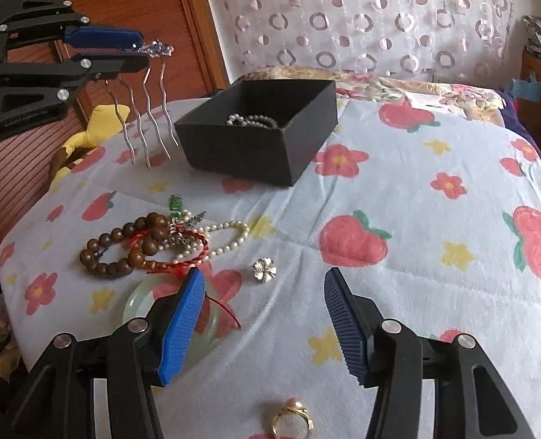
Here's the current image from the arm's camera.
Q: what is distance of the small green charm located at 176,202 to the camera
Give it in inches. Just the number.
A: 9.3
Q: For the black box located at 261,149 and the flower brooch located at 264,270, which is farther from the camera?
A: black box
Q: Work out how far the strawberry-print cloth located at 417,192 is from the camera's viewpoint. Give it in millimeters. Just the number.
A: 198
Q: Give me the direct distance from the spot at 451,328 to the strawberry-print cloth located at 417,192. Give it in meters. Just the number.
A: 0.118
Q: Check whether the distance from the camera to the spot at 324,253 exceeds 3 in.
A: Yes
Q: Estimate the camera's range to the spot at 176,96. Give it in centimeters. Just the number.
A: 111.5
